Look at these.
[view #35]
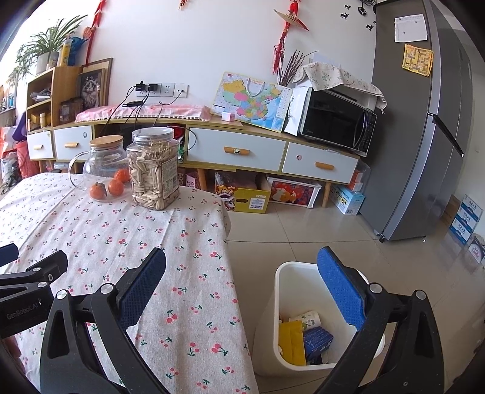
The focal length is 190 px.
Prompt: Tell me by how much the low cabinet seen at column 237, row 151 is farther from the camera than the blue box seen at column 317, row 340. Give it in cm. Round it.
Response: Behind the blue box seen at column 317, row 340, at a greater camera distance, sits the low cabinet seen at column 237, row 151, by 56 centimeters.

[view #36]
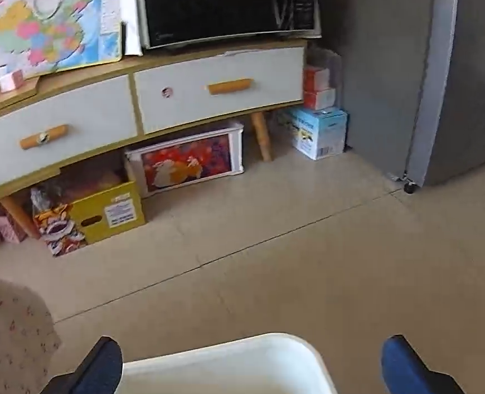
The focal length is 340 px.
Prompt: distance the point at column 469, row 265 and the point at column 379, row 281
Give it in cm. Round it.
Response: The vector from the point at column 469, row 265 to the point at column 379, row 281 has a length of 27 centimeters.

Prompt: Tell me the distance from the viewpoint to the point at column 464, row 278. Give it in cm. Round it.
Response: By my estimate, the point at column 464, row 278 is 68 centimeters from the camera.

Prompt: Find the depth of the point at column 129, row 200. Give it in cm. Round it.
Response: The point at column 129, row 200 lies at roughly 84 centimeters from the camera.

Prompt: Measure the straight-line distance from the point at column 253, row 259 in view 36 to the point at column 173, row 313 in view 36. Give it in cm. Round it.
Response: The estimated distance from the point at column 173, row 313 in view 36 to the point at column 253, row 259 in view 36 is 22 centimeters.

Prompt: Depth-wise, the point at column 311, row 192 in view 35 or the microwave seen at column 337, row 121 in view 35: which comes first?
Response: Of the point at column 311, row 192 in view 35 and the microwave seen at column 337, row 121 in view 35, the camera is closer to the microwave seen at column 337, row 121 in view 35.

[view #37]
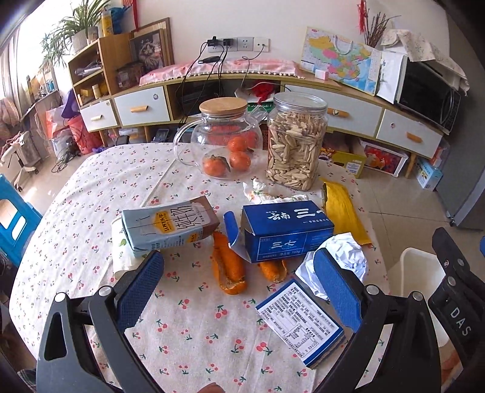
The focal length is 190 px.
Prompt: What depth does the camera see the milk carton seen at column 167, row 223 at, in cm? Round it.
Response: Looking through the camera, the milk carton seen at column 167, row 223 is about 21 centimeters away.

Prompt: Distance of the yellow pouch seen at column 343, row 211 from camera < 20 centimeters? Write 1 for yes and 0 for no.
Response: 0

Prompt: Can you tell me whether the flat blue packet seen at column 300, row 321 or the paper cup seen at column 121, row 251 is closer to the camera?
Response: In the comparison between the flat blue packet seen at column 300, row 321 and the paper cup seen at column 121, row 251, the closer to the camera is the flat blue packet.

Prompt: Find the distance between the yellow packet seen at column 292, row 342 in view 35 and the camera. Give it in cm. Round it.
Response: The depth of the yellow packet seen at column 292, row 342 in view 35 is 31 centimeters.

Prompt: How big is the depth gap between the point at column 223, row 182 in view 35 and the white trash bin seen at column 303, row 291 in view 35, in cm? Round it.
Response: The difference in camera distance, the point at column 223, row 182 in view 35 minus the white trash bin seen at column 303, row 291 in view 35, is 57 centimeters.

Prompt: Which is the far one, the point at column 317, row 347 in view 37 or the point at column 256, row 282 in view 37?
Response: Between the point at column 317, row 347 in view 37 and the point at column 256, row 282 in view 37, the more distant from the lens is the point at column 256, row 282 in view 37.

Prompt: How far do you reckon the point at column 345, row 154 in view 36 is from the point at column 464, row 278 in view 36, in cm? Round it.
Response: The actual distance between the point at column 345, row 154 in view 36 and the point at column 464, row 278 in view 36 is close to 61 centimeters.

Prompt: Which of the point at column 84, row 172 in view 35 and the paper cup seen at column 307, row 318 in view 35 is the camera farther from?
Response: Of the point at column 84, row 172 in view 35 and the paper cup seen at column 307, row 318 in view 35, the one farther from the camera is the paper cup seen at column 307, row 318 in view 35.

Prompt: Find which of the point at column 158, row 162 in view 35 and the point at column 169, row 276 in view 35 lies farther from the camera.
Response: Between the point at column 158, row 162 in view 35 and the point at column 169, row 276 in view 35, the more distant from the lens is the point at column 158, row 162 in view 35.

